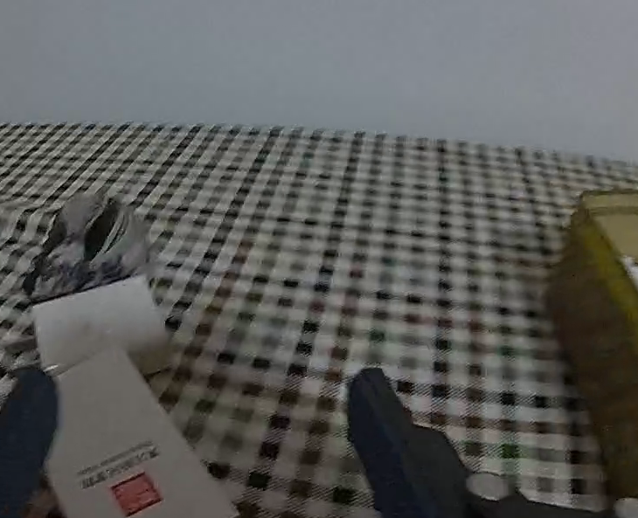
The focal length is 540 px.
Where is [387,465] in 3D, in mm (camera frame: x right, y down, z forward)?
(14, 37, 93)

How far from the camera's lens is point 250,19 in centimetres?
30.7

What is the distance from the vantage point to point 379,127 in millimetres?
361

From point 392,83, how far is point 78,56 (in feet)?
0.682

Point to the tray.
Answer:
(631,334)

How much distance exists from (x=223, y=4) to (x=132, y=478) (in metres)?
0.271

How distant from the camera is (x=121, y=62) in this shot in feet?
1.024

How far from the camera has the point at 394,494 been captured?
0.087 metres

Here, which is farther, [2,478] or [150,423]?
[150,423]

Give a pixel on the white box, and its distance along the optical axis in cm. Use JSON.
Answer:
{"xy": [142, 479], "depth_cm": 13.9}

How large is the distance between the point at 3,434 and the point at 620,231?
274 mm

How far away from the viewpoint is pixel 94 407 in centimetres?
15.8

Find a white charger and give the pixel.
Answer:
(98,326)

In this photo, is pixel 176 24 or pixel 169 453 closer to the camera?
pixel 169 453

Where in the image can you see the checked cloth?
[325,247]

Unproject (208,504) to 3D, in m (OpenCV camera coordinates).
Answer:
(-0.027, 0.068, 0.136)

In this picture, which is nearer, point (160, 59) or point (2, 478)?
point (2, 478)

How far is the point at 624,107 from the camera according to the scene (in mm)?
367

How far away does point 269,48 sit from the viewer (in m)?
0.320

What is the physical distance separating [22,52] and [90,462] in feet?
0.926

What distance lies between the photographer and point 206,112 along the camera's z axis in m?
0.339
